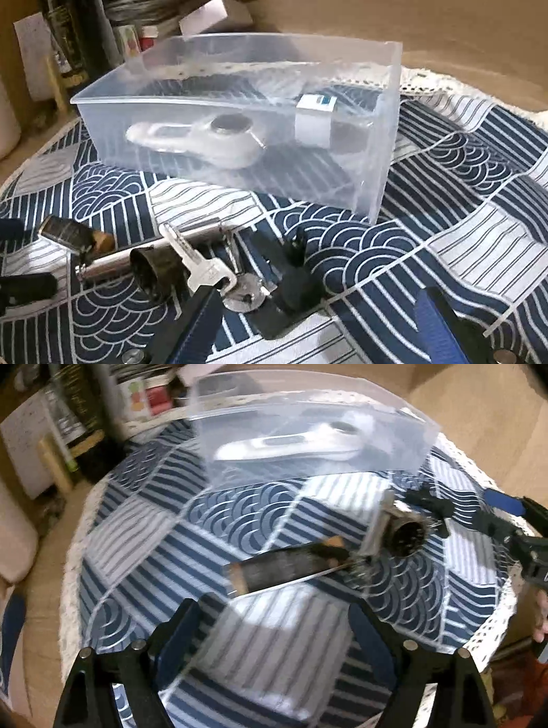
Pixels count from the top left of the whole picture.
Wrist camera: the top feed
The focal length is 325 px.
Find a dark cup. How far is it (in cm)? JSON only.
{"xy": [152, 270], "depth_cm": 16.3}
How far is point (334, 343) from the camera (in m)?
0.151
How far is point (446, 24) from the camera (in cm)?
32.1
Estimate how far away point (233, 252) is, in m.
0.188
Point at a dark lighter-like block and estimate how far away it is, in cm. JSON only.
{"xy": [69, 234], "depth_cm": 18.2}
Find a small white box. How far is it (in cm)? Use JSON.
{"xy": [315, 119], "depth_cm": 16.9}
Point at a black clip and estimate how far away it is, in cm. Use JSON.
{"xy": [292, 284], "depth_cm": 15.7}
